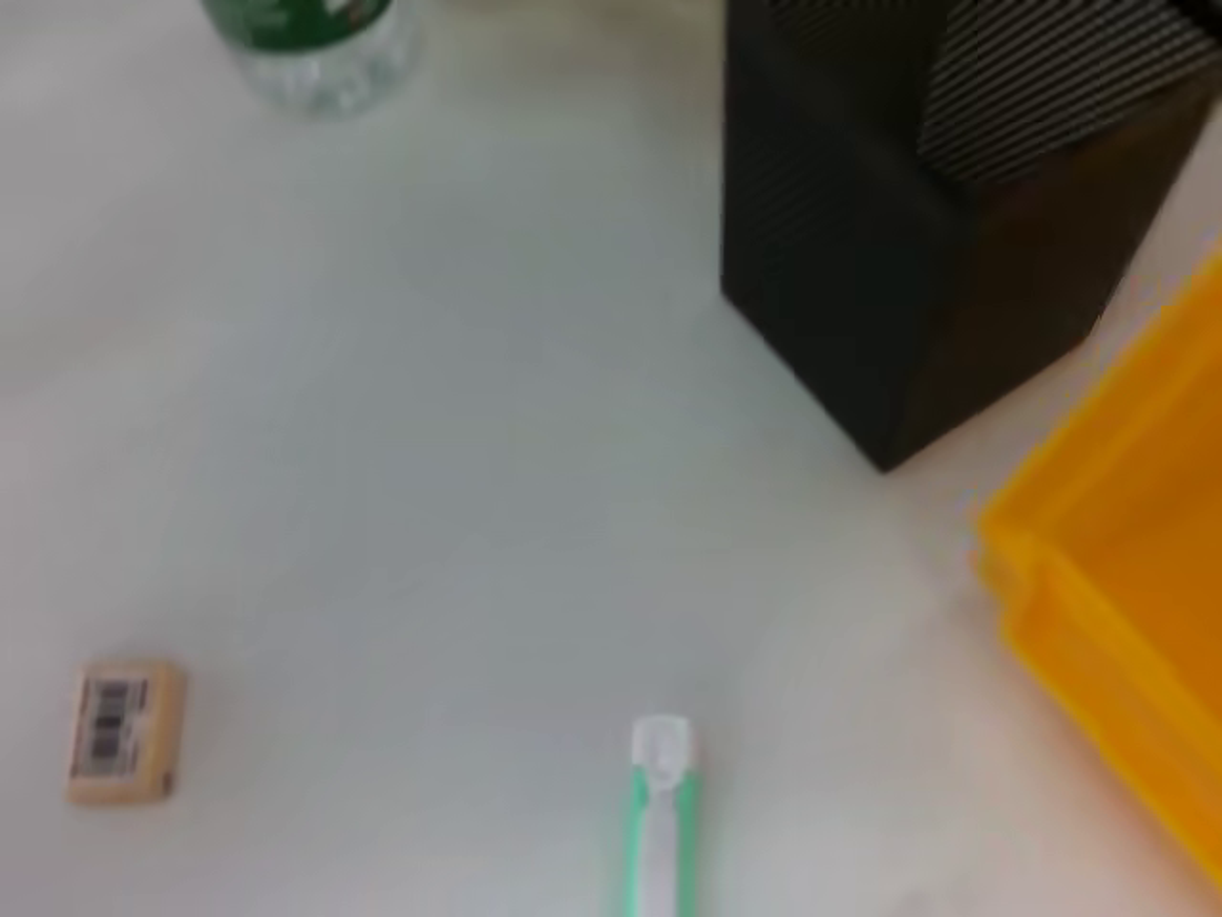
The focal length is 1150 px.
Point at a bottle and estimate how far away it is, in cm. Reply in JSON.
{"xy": [316, 56], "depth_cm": 33.5}
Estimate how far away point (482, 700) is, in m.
0.279
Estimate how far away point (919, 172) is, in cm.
20.3
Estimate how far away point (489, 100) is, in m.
0.361
